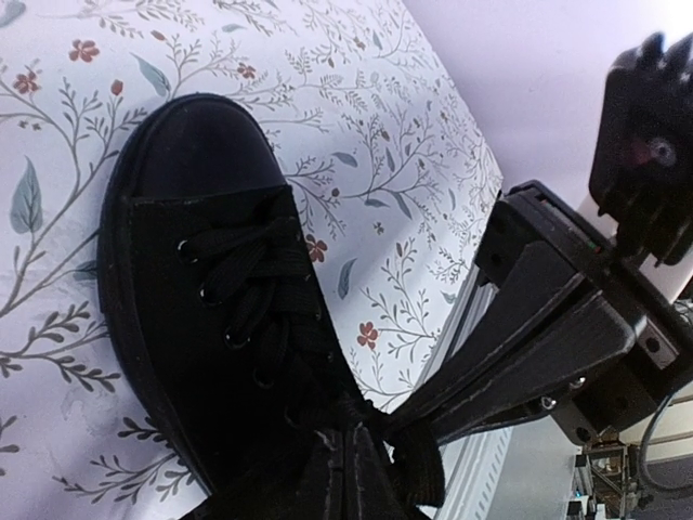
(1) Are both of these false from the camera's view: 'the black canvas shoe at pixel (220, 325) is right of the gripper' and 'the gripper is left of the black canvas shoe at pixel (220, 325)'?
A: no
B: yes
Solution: B
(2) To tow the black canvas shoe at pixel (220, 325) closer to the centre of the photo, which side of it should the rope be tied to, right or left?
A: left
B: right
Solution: B
